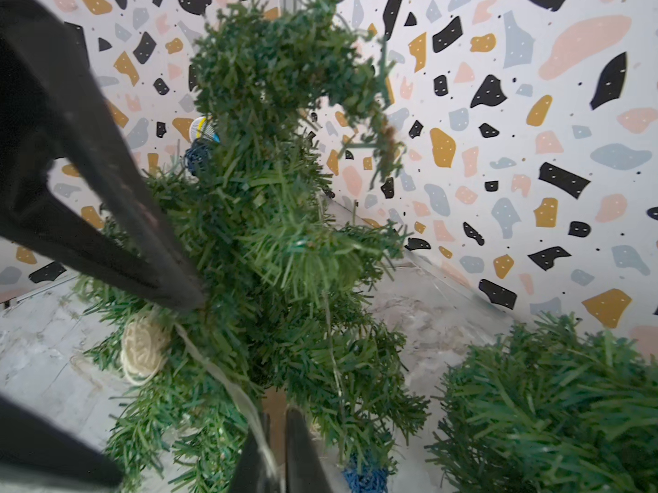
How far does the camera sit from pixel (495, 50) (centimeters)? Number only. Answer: 44.5
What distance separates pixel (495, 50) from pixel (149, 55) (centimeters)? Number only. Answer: 52.6
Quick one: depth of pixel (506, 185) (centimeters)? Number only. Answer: 49.6
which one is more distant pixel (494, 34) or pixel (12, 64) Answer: pixel (494, 34)
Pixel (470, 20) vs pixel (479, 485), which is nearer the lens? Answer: pixel (479, 485)
